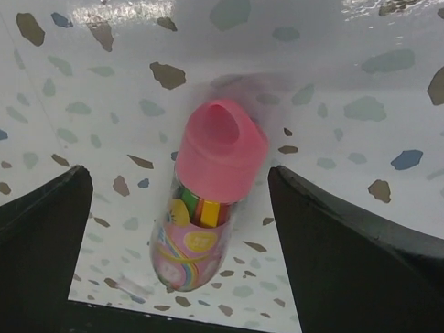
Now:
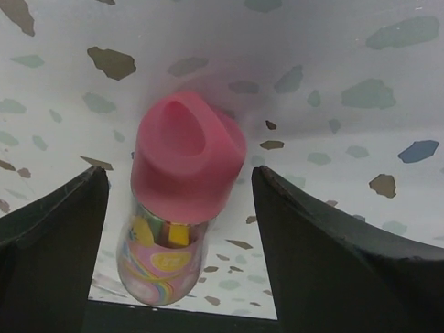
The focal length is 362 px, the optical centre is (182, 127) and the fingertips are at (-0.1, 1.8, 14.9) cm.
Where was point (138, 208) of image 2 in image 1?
[178, 190]
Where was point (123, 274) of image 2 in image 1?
[155, 260]
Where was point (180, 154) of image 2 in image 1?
[219, 142]
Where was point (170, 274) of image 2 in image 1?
[198, 255]
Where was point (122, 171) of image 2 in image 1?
[161, 170]
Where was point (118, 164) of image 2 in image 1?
[158, 163]
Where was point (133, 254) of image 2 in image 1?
[168, 237]
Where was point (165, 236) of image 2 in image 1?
[198, 216]
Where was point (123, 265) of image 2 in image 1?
[156, 251]
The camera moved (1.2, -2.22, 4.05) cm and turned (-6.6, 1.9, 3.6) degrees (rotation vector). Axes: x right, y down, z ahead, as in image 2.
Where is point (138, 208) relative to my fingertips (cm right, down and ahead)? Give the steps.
Match in image 1: (178, 190)
Lens distortion: small
Corrected for the turn = (178, 190) rotated by (6.6, -1.9, -3.6) degrees = (169, 148)
Parallax in y = 148 - 208 = -60 px
Pixels from centre = 148 - 127 = 21 px
Depth = (focal length × move down - pixels from centre × move ahead) / parallax = (362 × (-2.22) - 21 × 4.05) / (-60) = (-803.64 - 85.05) / (-60) = -888.69 / (-60) = 14.8 cm
Right of the camera = (x - centre x) × depth / focal length = (138 - 182) × 14.8 / 362 = -1.8 cm
Down from the camera = (y - centre y) × depth / focal length = (208 - 127) × 14.8 / 362 = 3.3 cm
From the fingertips = (right, down, depth) - fingertips = (-1.8, 3.3, 14.8) - (-0.1, 1.8, 14.9) = (-1.7, 1.5, -0.1) cm
If I closed now, would that point be between the fingertips? yes
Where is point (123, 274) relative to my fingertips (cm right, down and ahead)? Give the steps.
Match in image 1: (155, 260)
Lens distortion: small
Corrected for the turn = (155, 260) rotated by (6.6, -1.9, -3.6) degrees = (151, 216)
Parallax in y = 216 - 274 = -58 px
Pixels from centre = 216 - 127 = 89 px
Depth = (focal length × move down - pixels from centre × move ahead) / parallax = (362 × (-2.22) - 89 × 4.05) / (-58) = (-803.64 - 360.45) / (-58) = -1164.09 / (-58) = 20.1 cm
Right of the camera = (x - centre x) × depth / focal length = (123 - 182) × 20.1 / 362 = -3.3 cm
Down from the camera = (y - centre y) × depth / focal length = (274 - 127) × 20.1 / 362 = 8.2 cm
From the fingertips = (right, down, depth) - fingertips = (-3.3, 8.2, 20.1) - (-0.1, 1.8, 14.9) = (-3.2, 6.4, 5.2) cm
If I closed now, would that point be between the fingertips? no
